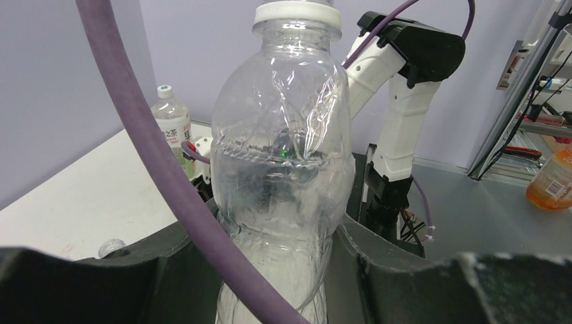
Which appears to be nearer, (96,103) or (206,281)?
(206,281)

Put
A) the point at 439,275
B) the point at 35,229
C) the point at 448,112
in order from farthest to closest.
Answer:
the point at 448,112, the point at 35,229, the point at 439,275

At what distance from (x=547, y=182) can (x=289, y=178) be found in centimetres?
87.0

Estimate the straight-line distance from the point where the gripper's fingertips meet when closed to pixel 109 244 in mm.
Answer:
263

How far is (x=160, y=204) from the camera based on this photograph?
653 mm

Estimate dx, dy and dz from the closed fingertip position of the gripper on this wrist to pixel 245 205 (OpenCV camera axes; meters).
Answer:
(-0.008, -0.004, -0.053)

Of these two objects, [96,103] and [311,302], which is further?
[96,103]

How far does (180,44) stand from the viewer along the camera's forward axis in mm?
885

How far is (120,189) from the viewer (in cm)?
68.5

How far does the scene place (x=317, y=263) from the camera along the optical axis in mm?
99

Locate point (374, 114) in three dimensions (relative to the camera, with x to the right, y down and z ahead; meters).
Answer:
(0.260, -0.147, 0.838)

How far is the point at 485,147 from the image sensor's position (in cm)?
76.1

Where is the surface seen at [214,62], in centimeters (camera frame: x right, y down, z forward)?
(-21.2, -31.4, 88.7)

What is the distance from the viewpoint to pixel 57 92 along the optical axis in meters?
0.675

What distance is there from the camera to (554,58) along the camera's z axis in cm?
63.1

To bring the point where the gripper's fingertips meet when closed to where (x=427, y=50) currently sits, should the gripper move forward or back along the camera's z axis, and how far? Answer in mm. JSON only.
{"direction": "forward", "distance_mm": 226}

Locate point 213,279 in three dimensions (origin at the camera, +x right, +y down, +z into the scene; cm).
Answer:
(-2.7, 4.2, 10.9)

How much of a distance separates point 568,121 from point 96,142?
1.674 metres

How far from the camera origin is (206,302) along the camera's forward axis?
0.104 m

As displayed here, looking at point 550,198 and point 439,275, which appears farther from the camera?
point 550,198

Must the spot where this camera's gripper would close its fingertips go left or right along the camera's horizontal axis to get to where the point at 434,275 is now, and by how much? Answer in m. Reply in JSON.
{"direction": "right", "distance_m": 0.025}

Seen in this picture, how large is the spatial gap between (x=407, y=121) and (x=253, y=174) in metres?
0.434

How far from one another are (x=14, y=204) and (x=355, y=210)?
749mm

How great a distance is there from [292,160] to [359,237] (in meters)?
0.031

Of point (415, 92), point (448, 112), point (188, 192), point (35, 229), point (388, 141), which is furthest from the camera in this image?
point (448, 112)

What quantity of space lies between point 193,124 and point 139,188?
1.041ft

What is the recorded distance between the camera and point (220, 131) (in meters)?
0.101
